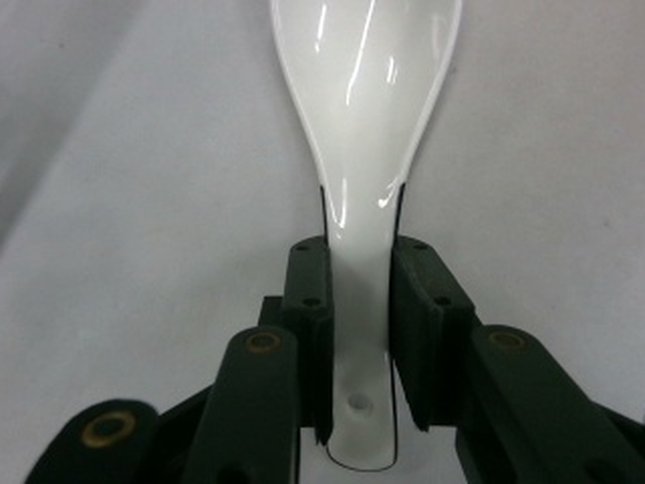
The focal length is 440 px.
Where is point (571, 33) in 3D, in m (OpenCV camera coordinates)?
(0.065, -0.055, 0.114)

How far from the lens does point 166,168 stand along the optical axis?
0.109 metres

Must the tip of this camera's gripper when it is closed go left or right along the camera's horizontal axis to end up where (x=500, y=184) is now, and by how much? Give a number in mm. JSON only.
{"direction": "right", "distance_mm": 37}

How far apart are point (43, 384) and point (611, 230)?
150mm

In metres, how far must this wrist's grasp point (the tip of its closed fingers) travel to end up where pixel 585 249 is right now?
0.060

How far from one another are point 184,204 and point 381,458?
0.077m

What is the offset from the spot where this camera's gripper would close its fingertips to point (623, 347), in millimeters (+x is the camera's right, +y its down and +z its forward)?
(70, 20, 1)

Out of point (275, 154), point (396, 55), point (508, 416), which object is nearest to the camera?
point (508, 416)

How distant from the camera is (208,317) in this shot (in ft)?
0.359

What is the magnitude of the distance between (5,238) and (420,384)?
103mm

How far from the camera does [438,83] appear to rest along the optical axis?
3.83 inches

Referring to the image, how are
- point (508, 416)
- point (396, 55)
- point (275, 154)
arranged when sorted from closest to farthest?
1. point (508, 416)
2. point (396, 55)
3. point (275, 154)

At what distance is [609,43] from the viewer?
0.376ft

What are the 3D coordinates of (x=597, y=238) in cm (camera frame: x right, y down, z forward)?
(7.2, -0.1, 11.4)

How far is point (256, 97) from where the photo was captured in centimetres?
11.0

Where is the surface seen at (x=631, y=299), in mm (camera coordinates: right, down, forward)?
(82, 15, 115)

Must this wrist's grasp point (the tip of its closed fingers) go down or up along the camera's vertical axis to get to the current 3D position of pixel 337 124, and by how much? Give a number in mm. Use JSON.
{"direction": "up", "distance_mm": 32}

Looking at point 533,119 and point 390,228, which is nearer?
point 390,228

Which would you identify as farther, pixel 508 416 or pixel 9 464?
pixel 9 464

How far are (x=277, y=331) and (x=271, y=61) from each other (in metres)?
0.074

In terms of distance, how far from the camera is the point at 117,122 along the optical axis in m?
0.109

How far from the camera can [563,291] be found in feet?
0.374

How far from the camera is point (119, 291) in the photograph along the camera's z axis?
10.8cm

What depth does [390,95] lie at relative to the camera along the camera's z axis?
90 millimetres

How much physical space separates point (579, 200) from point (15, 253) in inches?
5.67

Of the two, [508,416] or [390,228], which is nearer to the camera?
[508,416]

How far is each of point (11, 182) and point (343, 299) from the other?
8.7cm
